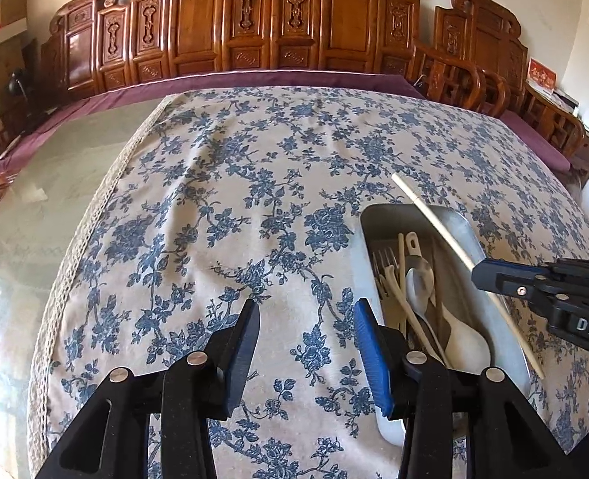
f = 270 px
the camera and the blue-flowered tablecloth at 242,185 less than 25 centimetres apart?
no
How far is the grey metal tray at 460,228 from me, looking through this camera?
Looking through the camera, the grey metal tray at 460,228 is about 24.6 centimetres away.
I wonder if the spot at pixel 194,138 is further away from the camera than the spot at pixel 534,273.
yes
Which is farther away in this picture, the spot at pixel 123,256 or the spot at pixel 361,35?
Ranking the spot at pixel 123,256 and the spot at pixel 361,35 by depth, the farther comes out as the spot at pixel 361,35.
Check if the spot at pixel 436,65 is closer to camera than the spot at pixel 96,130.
no
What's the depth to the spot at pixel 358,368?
Along the camera's viewing axis, the spot at pixel 358,368 is 19.9 centimetres out.
